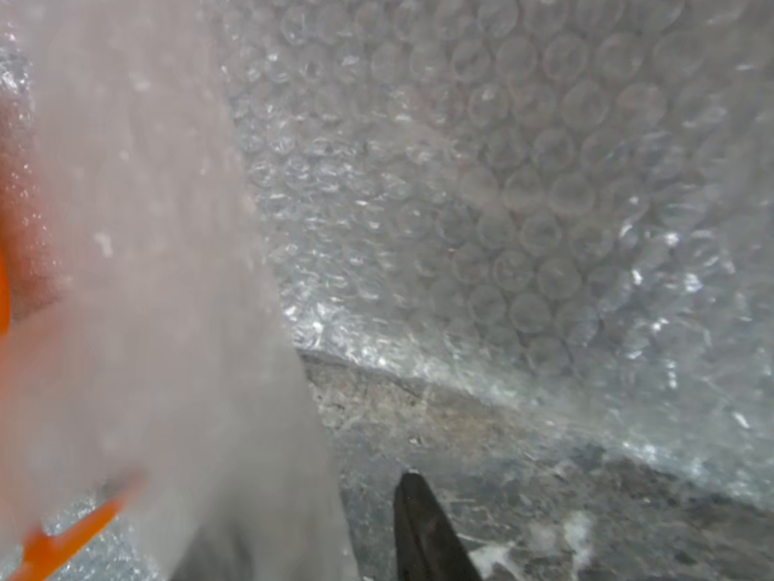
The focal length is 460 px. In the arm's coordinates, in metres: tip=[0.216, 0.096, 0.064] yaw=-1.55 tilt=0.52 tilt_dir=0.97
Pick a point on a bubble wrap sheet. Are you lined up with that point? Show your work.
Bubble wrap sheet: at (603, 67)
Going straight down, the gripper lands at: (397, 387)
Offset right in the image ≈ 0.046 m
Offset up in the image ≈ 0.083 m
Image right, in the arm's axes = (cos(yaw), sin(yaw)) = (cos(-1.55), sin(-1.55)) = (0.021, -1.000)
Image up, in the arm's axes = (-sin(yaw), cos(yaw)) = (1.000, 0.021)
Move = offset right * image right + offset up * image up = 0.046 * (0.021, -1.000) + 0.083 * (1.000, 0.021) = (0.084, -0.044) m
New position = tip + move = (0.216, 0.096) + (0.084, -0.044) = (0.300, 0.052) m
Length of the move = sqrt(0.084^2 + (-0.044)^2) = 0.095 m
Lined up (within 0.02 m)? 0.095 >= 0.02, so no
